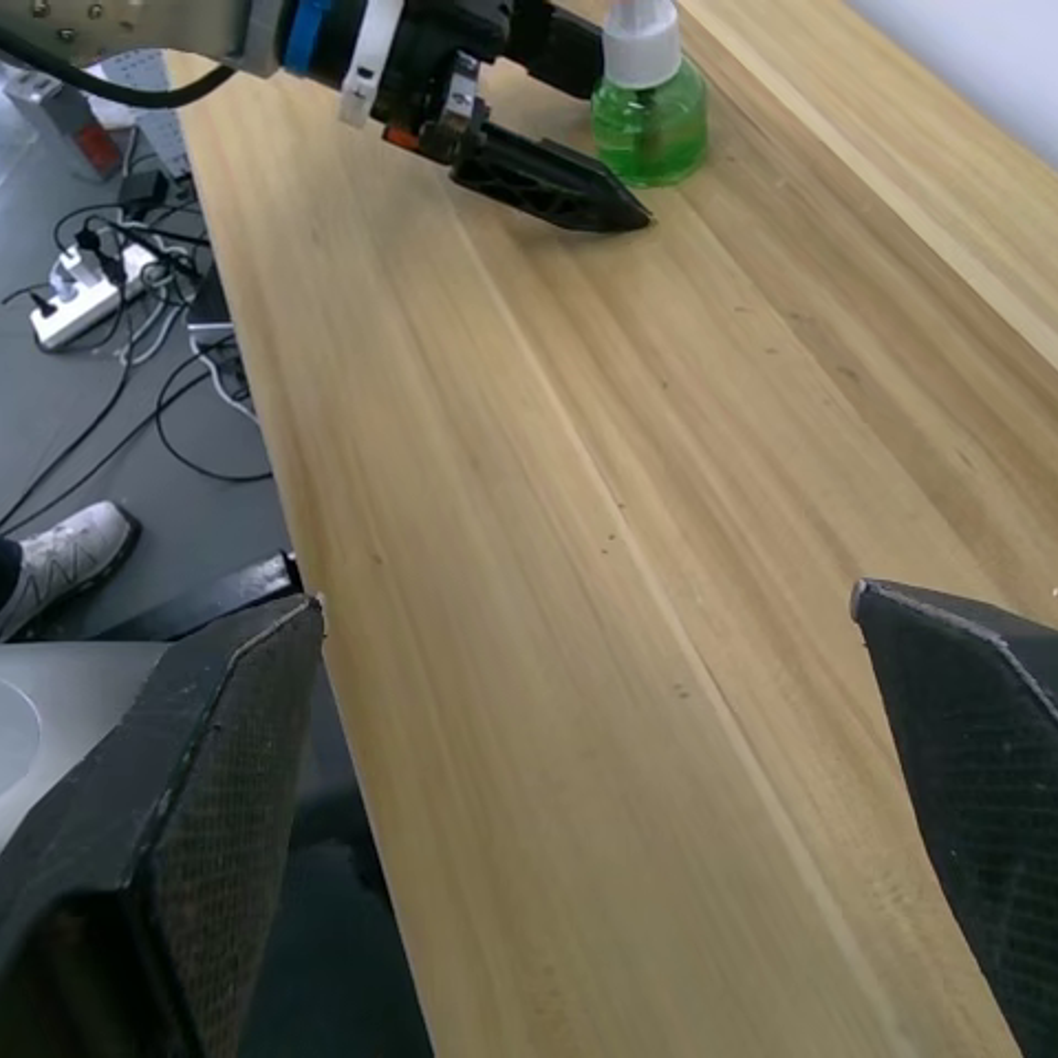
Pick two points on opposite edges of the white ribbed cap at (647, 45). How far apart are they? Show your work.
Physical span ≈ 2.8 cm
Edge pixels: (602, 45), (679, 45)
Span in the image = 679 - 602 = 77 px
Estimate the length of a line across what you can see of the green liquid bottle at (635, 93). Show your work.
Physical span ≈ 4.2 cm
Edge pixels: (596, 93), (706, 93)
Span in the image = 706 - 596 = 110 px
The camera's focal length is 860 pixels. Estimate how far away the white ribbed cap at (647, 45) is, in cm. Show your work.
Depth = focal length * physical span / span in the image = 860 * 2.8 / 77 = 31.3 cm
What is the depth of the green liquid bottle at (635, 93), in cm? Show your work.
Depth = focal length * physical span / span in the image = 860 * 4.2 / 110 = 32.8 cm
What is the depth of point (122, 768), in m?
0.065
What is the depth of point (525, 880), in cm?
20.9
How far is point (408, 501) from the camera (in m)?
0.274
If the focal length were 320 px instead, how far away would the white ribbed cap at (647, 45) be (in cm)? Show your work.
Depth = focal length * physical span / span in the image = 320 * 2.8 / 77 = 11.6 cm
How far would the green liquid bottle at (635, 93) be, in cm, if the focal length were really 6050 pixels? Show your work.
Depth = focal length * physical span / span in the image = 6050 * 4.2 / 110 = 231.0 cm
